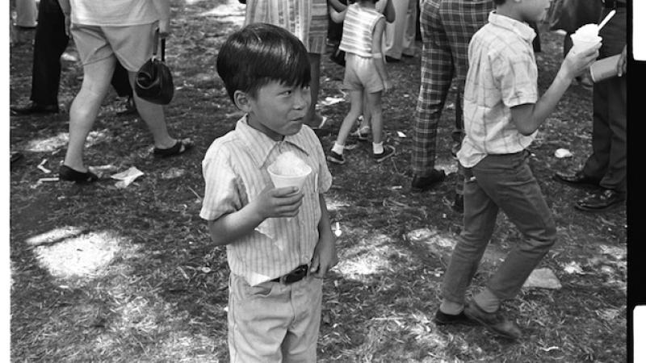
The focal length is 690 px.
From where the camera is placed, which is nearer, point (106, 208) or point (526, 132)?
point (526, 132)

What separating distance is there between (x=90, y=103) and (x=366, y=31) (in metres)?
1.99

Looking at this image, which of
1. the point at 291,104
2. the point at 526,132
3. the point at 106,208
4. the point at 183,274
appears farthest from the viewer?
the point at 106,208

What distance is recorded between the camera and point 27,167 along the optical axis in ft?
16.6

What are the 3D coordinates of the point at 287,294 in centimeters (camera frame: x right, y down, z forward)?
(-12, 38, 227)

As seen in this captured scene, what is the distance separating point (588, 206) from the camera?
4605 mm

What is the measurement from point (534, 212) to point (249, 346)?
1.45m

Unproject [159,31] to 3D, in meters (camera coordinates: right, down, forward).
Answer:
(-1.14, -1.04, 4.77)

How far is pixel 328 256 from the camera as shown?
2307 millimetres

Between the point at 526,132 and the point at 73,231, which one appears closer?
the point at 526,132

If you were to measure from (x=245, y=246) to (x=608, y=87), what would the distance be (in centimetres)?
336

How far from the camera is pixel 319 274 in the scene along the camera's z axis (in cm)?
229

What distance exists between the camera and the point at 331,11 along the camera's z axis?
532 cm

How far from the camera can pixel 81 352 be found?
3.22m

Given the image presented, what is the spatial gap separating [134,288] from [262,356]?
1.64 m

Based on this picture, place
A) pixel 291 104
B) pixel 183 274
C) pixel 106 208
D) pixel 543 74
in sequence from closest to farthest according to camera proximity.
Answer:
pixel 291 104
pixel 183 274
pixel 106 208
pixel 543 74

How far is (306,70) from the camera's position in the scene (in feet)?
6.99

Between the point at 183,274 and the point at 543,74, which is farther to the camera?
the point at 543,74

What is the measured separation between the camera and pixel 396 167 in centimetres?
522

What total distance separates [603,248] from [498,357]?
4.51 ft

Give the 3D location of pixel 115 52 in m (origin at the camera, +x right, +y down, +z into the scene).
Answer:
(-1.41, -0.88, 4.66)

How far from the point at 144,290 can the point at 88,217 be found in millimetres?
962

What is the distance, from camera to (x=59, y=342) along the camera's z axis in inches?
129
